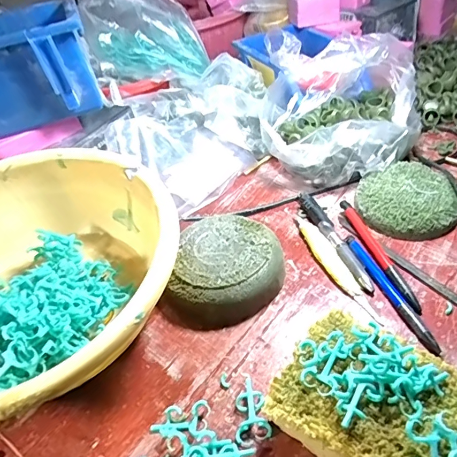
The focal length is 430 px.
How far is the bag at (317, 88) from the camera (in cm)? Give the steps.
Edge pixels: (258, 115), (419, 115)
True size parallel to the image plane: about 19.4 cm
Size in pixels = 419 - 258 = 161 px
Depth = focal length * true size / size in pixels = 430 * 19.4 / 161 = 51.8 cm
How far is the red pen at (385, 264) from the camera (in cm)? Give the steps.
Edge pixels: (341, 201), (420, 314)
True size parallel to the image plane: about 12.9 cm
Size in pixels = sqrt((420 - 341)^2 + (314 - 201)^2) = 138 px
Depth = focal length * true size / size in pixels = 430 * 12.9 / 138 = 40.2 cm
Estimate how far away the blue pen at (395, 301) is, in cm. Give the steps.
Edge pixels: (346, 237), (440, 355)
True size parallel to the image plane: about 13.0 cm
Size in pixels = sqrt((440 - 346)^2 + (355 - 237)^2) = 151 px
Depth = focal length * true size / size in pixels = 430 * 13.0 / 151 = 37.0 cm
